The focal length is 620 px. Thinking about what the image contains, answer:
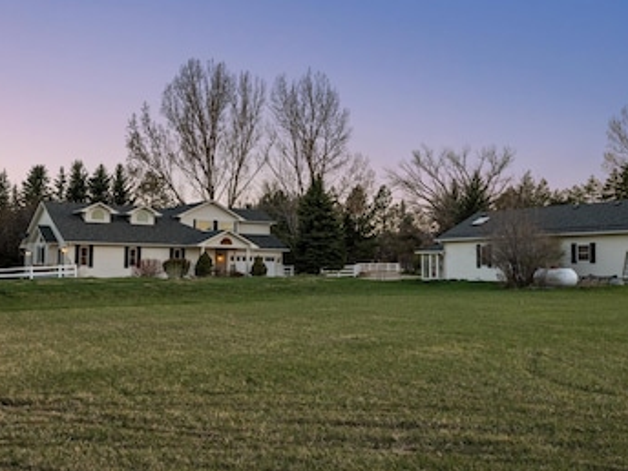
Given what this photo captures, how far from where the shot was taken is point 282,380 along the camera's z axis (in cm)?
747

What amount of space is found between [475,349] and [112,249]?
34.1m

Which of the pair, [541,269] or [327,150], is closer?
[541,269]

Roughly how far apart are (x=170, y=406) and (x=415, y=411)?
2.41 meters

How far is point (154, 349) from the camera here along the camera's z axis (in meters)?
10.3

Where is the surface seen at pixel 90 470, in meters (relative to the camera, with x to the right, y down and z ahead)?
(-1.55, 1.62, 4.33)

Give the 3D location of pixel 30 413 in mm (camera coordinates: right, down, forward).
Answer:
(-2739, 1711, 6018)

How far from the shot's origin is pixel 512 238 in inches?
1128

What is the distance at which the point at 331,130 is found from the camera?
51619 mm

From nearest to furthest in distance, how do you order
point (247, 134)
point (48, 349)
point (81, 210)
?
point (48, 349)
point (81, 210)
point (247, 134)

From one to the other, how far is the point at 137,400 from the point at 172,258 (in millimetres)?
36961

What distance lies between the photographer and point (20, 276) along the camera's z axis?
35.1 m

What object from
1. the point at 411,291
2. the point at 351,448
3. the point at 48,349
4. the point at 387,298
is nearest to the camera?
the point at 351,448

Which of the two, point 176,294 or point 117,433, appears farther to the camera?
point 176,294

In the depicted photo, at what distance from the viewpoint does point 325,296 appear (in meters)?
25.9

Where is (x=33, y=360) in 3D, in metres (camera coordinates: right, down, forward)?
(-4.17, 1.85, 9.27)

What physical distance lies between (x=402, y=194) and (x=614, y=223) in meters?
25.9

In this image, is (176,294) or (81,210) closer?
(176,294)

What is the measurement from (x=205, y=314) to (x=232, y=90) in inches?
1389

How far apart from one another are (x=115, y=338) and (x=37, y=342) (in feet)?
4.56

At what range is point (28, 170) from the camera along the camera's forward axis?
65.1 meters

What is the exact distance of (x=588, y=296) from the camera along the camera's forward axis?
75.6 ft

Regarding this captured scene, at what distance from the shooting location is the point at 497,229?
30034 millimetres
